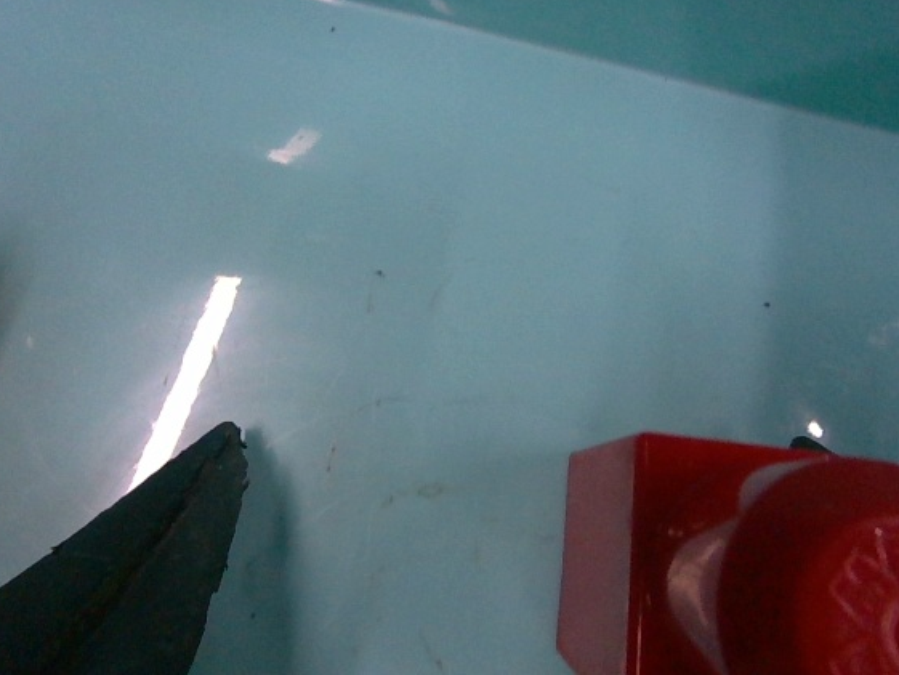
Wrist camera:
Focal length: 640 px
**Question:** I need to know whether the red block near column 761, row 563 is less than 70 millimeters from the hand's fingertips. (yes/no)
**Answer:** Yes

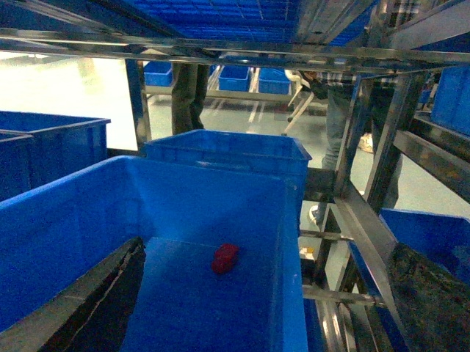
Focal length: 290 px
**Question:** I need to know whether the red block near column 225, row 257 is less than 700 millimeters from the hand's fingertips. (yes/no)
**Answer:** Yes

